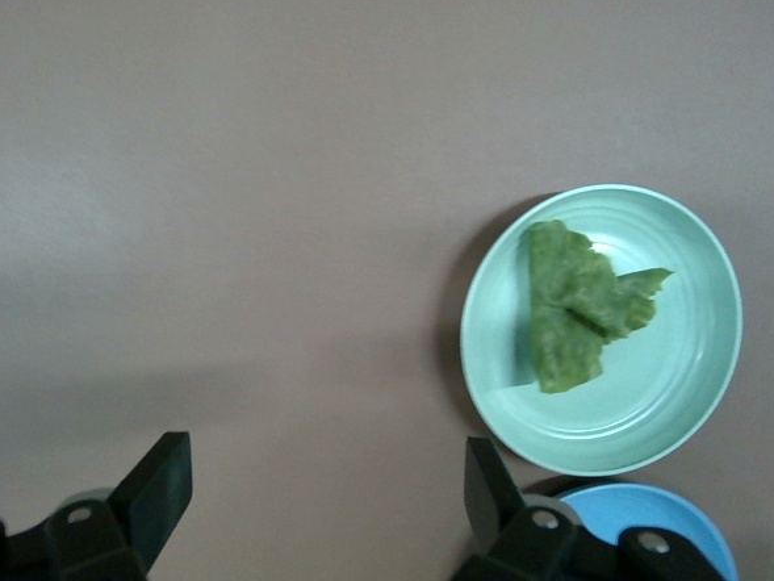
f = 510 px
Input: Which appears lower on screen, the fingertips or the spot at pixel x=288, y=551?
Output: The spot at pixel x=288, y=551
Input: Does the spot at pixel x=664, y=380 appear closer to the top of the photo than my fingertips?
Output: Yes
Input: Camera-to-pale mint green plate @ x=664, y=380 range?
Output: 36.7 centimetres
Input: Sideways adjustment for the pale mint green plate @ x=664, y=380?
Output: Right by 23.1 centimetres
